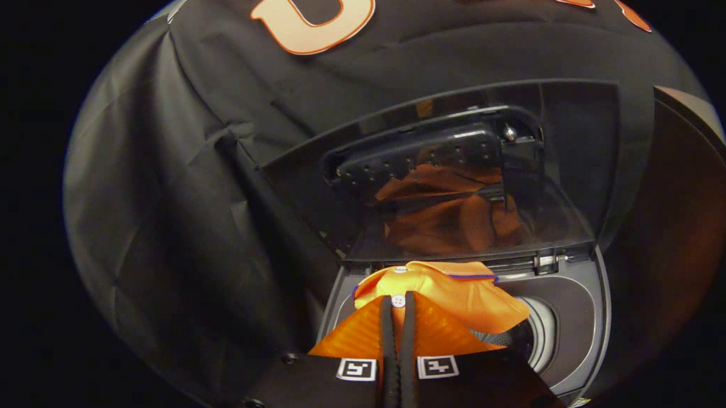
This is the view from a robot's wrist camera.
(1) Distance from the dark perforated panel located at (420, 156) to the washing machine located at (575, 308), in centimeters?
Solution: Estimated: 27.1cm.
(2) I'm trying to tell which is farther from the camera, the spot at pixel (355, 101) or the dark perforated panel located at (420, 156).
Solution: The spot at pixel (355, 101) is deeper.
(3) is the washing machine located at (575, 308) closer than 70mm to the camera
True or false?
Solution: False
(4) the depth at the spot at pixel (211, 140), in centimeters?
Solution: Around 52.9cm.
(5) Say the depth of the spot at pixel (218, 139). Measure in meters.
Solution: Maybe 0.540m.
